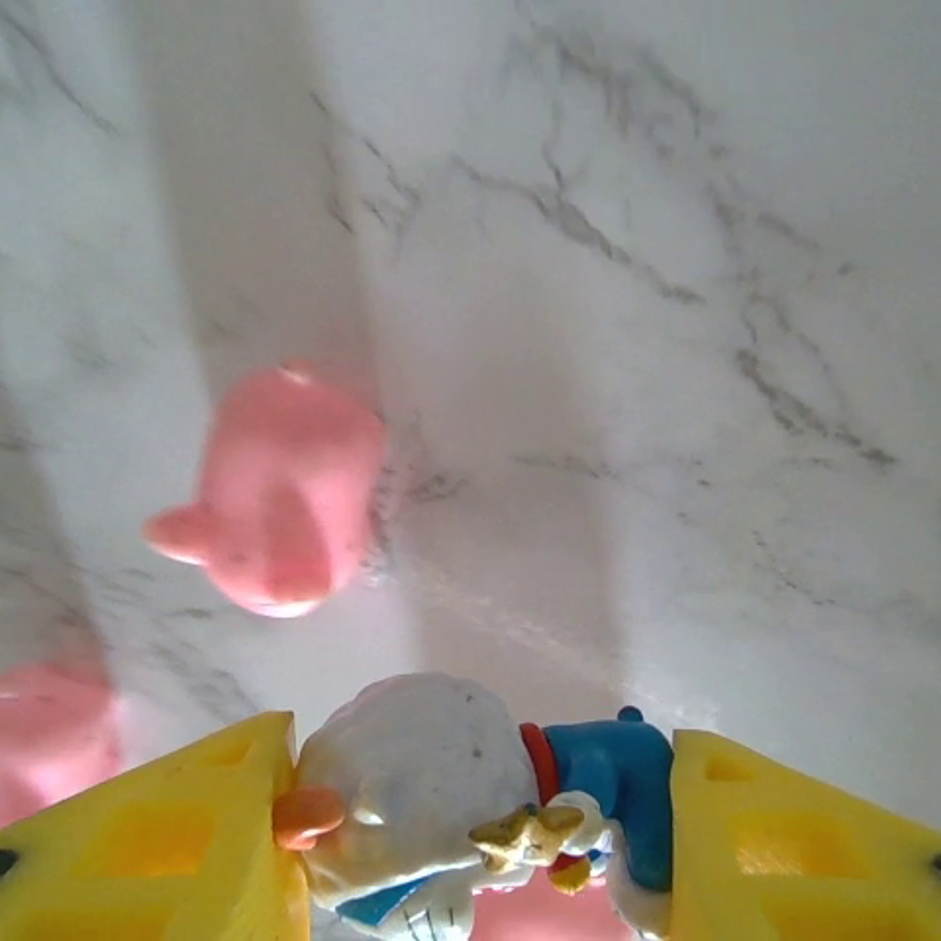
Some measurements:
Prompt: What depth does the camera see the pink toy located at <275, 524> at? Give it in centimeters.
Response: about 13 cm

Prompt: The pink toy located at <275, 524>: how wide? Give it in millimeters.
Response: about 32 mm

